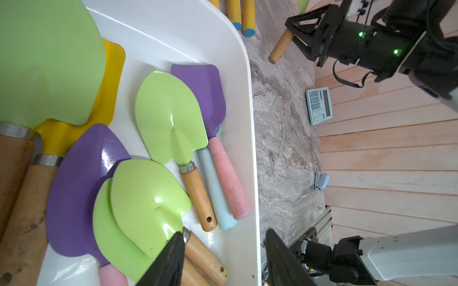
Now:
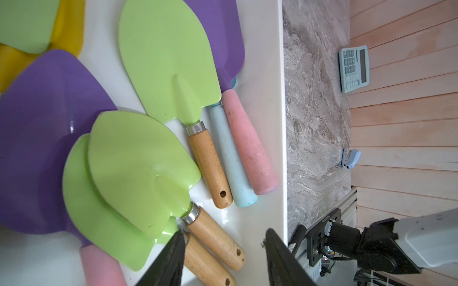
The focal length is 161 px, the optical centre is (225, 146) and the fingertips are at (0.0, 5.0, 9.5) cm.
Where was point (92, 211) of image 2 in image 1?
[111, 237]
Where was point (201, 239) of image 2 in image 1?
[191, 259]
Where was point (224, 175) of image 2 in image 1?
[210, 204]
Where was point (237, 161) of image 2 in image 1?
[220, 192]
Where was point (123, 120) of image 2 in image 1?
[135, 166]
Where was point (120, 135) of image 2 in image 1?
[132, 177]
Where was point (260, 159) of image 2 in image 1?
[237, 192]
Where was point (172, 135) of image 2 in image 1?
[170, 174]
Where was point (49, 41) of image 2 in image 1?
[88, 116]
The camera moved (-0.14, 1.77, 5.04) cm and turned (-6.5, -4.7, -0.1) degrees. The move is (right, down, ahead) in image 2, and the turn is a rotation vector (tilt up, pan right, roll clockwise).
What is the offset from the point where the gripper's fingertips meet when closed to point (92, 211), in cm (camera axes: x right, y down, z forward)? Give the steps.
Match in image 1: (111, 237)
Lens distortion: small
With the camera's turn undone = (111, 237) rotated by (6.5, 4.7, 0.1) degrees = (135, 210)
Disparity in x = 135 - 92 = 43 px
Pixels from centre = 135 - 225 = -90 px
Depth = (focal length * move right - pixels from centre * move ahead) / disparity = (161 * (-0.14) - (-90) * 5.04) / 43 = (-22.54 - (-453.6)) / 43 = 431.06 / 43 = 10.0 cm
Right of the camera: about -8.3 cm
Down from the camera: about 3.8 cm
From the fingertips = (right, down, depth) - fingertips = (-8.3, 3.8, 10.0) - (0.0, 5.0, 9.5) = (-8.3, -1.2, 0.5) cm
Between the fingers? no
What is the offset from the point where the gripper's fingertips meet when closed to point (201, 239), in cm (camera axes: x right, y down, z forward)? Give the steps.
Match in image 1: (191, 259)
Lens distortion: small
With the camera's turn undone = (191, 259) rotated by (6.5, 4.7, 0.1) degrees = (206, 232)
Disparity in y = 232 - 239 = -7 px, too small to triangulate
Depth: about 15.9 cm
Right of the camera: about -2.3 cm
Down from the camera: about 8.7 cm
From the fingertips = (right, down, depth) - fingertips = (-2.3, 8.7, 15.9) - (0.0, 5.0, 9.5) = (-2.3, 3.7, 6.4) cm
Between the fingers? no
